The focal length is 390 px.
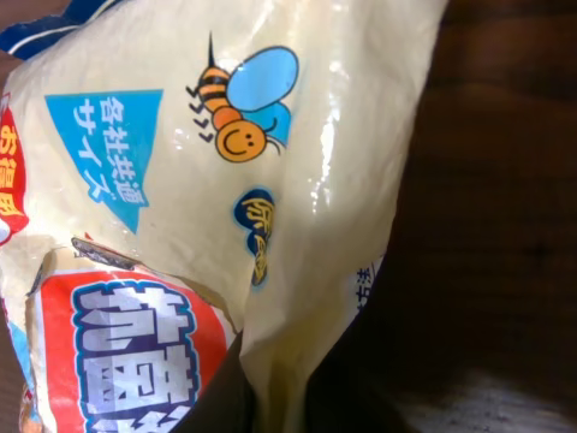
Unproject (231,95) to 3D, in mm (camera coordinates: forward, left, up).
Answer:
(88, 13, 27)

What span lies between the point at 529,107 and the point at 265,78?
0.056 metres

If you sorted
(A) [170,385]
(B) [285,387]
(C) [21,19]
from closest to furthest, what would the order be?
(B) [285,387]
(A) [170,385]
(C) [21,19]

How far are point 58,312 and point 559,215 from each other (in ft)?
0.394

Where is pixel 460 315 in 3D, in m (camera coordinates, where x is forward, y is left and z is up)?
(0.091, -0.040, -0.023)

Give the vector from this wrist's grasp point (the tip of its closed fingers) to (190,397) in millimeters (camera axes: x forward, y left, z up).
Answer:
(0, 20, -11)

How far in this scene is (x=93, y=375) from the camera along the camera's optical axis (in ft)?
0.319

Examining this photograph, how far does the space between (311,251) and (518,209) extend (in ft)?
0.150

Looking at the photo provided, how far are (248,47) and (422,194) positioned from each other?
0.052 meters

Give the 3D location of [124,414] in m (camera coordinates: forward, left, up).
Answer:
(0.096, 0.041, -0.050)

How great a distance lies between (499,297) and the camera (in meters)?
0.088

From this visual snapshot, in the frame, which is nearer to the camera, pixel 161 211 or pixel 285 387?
pixel 285 387

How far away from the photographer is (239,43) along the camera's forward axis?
0.280ft

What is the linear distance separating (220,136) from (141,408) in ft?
0.230

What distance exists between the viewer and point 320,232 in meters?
0.082

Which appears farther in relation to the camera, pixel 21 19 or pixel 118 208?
pixel 21 19

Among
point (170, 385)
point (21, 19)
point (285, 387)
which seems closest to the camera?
point (285, 387)

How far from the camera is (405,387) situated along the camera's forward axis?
0.318 feet

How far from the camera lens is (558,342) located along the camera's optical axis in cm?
8.4

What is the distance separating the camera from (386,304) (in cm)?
9.8

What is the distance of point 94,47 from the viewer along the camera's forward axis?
9.5cm

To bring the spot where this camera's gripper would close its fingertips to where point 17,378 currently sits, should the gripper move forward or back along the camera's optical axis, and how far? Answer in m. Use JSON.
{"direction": "forward", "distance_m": 0.057}

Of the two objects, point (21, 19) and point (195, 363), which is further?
point (21, 19)

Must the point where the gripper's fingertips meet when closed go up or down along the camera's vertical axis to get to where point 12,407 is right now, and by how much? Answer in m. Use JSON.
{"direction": "down", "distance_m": 0.045}

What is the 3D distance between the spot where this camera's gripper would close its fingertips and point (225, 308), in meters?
0.016

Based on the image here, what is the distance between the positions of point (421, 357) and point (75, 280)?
0.295 feet

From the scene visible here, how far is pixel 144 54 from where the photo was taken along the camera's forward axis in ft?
0.298
